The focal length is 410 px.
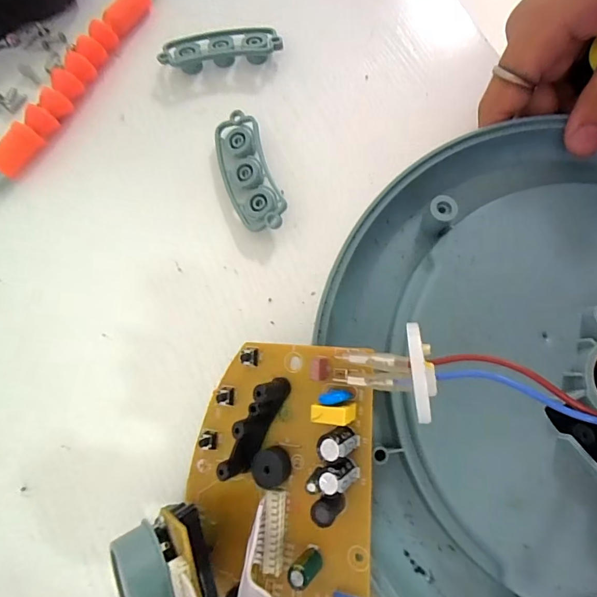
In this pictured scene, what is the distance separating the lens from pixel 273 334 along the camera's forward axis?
0.678 feet

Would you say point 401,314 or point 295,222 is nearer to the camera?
point 401,314

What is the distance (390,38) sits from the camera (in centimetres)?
24.2

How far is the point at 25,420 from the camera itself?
0.203 m

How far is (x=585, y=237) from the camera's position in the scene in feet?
0.576

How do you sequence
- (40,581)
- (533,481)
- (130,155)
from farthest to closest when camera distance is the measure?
(130,155) → (40,581) → (533,481)

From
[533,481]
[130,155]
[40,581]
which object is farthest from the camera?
[130,155]

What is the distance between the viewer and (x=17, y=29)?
25.2 centimetres

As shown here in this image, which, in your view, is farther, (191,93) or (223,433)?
(191,93)

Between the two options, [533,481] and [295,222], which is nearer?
[533,481]

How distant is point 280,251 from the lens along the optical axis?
21.7 centimetres

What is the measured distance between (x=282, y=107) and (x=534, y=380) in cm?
20.0

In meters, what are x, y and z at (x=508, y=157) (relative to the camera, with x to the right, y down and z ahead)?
(0.106, -0.071, 0.192)

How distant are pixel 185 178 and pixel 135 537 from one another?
171 mm

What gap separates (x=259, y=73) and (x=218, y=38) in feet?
0.101

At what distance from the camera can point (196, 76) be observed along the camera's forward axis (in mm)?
246

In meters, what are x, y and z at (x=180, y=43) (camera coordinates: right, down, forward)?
(-0.070, -0.153, 0.242)

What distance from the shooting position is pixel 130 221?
0.225 metres

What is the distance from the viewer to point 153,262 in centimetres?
21.8

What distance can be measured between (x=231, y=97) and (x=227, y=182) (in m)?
0.058

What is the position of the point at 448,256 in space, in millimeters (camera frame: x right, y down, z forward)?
(68, -19, 177)

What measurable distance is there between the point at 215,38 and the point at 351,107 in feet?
0.304

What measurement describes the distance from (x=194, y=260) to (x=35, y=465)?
0.115 meters
